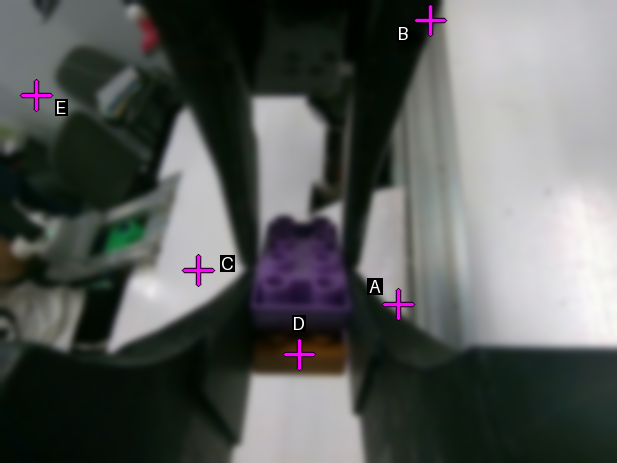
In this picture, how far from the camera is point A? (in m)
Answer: 0.41 metres.
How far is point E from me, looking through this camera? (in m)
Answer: 2.30 metres.
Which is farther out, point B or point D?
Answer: Point D.
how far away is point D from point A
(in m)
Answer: 0.31 metres.
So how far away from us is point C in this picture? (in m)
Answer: 0.65 metres.
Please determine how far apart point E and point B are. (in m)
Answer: 2.91 metres.
